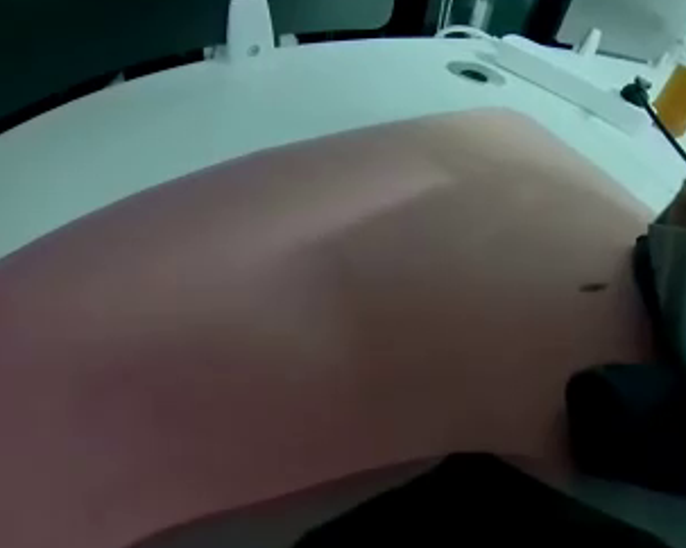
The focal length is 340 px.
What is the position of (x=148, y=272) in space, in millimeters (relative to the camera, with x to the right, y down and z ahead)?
(-83, -1, 149)

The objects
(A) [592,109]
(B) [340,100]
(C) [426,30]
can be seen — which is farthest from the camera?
(C) [426,30]

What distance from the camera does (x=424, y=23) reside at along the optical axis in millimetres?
603

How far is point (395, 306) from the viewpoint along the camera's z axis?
0.442 feet

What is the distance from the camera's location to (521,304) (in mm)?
133

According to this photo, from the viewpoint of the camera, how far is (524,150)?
0.218m

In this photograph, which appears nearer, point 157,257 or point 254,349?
point 254,349

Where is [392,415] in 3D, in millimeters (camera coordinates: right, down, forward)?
(14, 46, 107)

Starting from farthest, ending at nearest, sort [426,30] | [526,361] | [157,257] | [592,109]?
[426,30] > [592,109] > [157,257] > [526,361]

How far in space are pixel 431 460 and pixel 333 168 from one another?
0.155m

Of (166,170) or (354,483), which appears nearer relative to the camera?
(354,483)

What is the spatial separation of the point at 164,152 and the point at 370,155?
0.409 ft

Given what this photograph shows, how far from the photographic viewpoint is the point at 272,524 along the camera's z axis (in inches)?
3.49

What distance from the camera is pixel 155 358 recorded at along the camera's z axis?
0.124m

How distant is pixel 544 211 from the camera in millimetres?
173

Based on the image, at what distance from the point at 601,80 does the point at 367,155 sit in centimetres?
47.6

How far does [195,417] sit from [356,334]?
0.061 metres

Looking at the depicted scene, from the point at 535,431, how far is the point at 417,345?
5.3 cm

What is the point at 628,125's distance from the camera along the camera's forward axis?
26.5 cm

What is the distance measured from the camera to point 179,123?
0.231 meters

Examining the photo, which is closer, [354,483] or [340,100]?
[354,483]

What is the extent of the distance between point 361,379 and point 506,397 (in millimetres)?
52

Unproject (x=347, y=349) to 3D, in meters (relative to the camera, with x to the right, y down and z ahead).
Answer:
(0.001, 0.027, 0.124)
